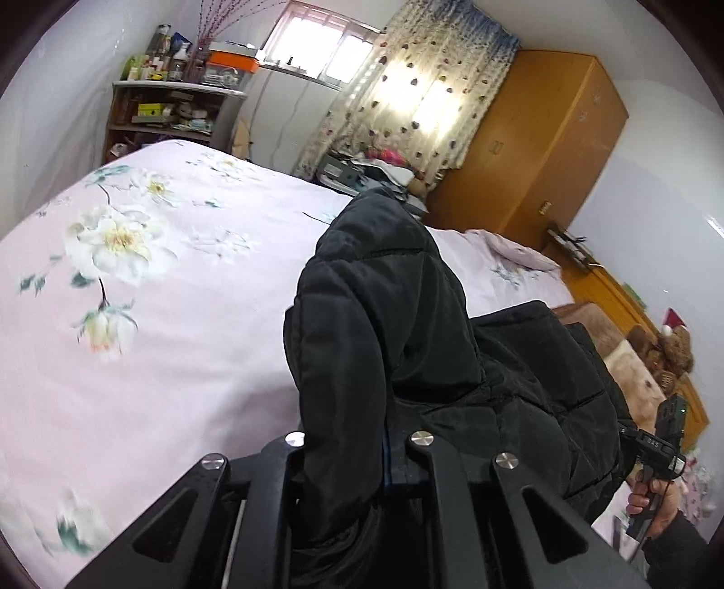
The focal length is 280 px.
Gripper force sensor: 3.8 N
- Range to the spot at pixel (x=218, y=395)? Measure in cm.
- 24.5 centimeters
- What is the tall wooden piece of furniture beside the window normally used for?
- It looks like a wardrobe, which is normally used for storing clothes and other belongings.
- Give me the range from the camera to the pale pink floral bed sheet located at (x=180, y=317). Measure in cm.
- 28.1 centimeters
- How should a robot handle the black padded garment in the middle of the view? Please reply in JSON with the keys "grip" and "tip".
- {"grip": "gentle but firm, on a thick fold of fabric", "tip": "lift slowly so it doesn't snag or slip"}
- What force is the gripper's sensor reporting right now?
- The gripper's force sensor is reporting 3.8 N.
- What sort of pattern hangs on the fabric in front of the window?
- The curtain has a scattered pattern of small dark and tan motifs on a pale background.
